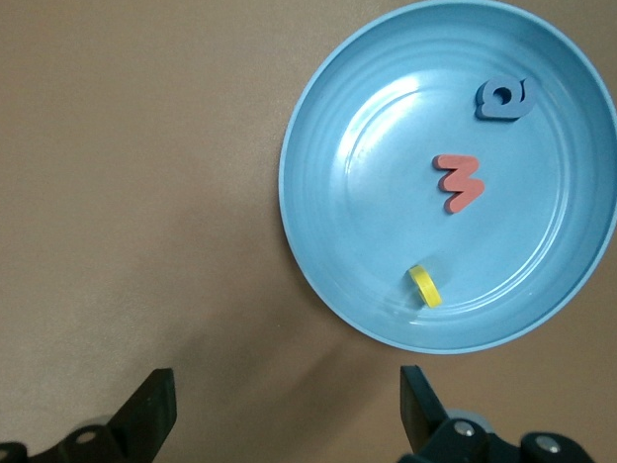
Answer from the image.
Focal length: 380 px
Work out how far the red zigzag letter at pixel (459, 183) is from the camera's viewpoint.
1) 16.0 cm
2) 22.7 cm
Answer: 2) 22.7 cm
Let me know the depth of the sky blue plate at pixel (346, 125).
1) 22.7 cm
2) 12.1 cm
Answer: 1) 22.7 cm
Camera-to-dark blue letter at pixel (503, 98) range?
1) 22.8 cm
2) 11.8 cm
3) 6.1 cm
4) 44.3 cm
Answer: 1) 22.8 cm
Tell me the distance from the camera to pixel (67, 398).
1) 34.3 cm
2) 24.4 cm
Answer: 2) 24.4 cm
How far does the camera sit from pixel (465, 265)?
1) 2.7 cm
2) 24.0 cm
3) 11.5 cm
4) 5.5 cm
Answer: 2) 24.0 cm
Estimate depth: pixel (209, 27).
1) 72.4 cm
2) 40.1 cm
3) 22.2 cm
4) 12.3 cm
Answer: 3) 22.2 cm
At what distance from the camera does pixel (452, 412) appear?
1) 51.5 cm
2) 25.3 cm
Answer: 2) 25.3 cm
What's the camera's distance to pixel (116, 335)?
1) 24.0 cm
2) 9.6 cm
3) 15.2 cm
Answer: 1) 24.0 cm
